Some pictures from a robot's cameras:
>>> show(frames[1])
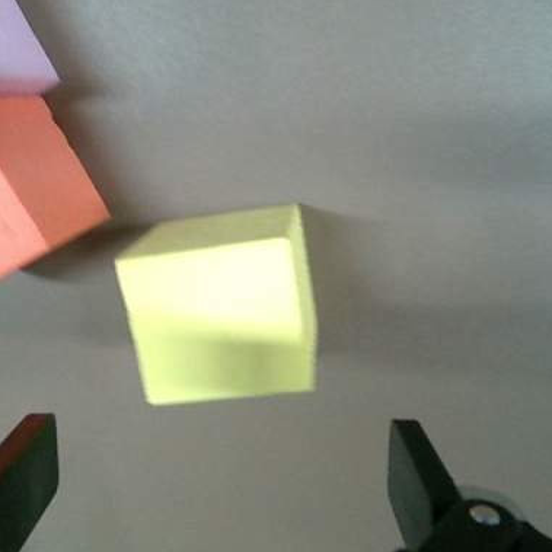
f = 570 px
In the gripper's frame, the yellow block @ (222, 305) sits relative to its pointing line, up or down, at 3.4 cm up.
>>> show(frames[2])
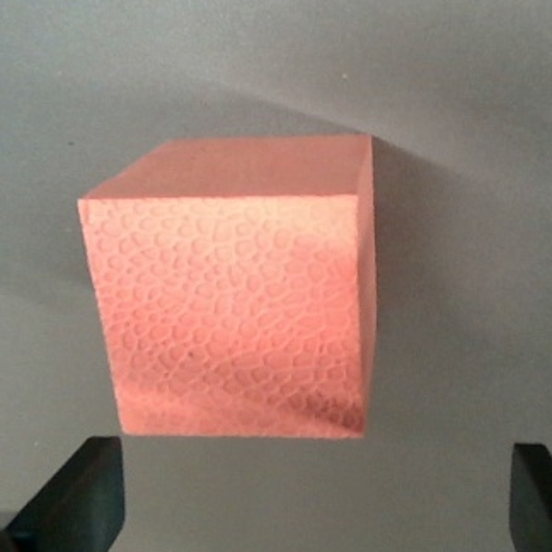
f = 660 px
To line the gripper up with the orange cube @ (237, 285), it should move 1.6 cm to the left and 5.1 cm up.
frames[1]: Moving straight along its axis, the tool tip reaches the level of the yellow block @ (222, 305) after 4.2 cm.
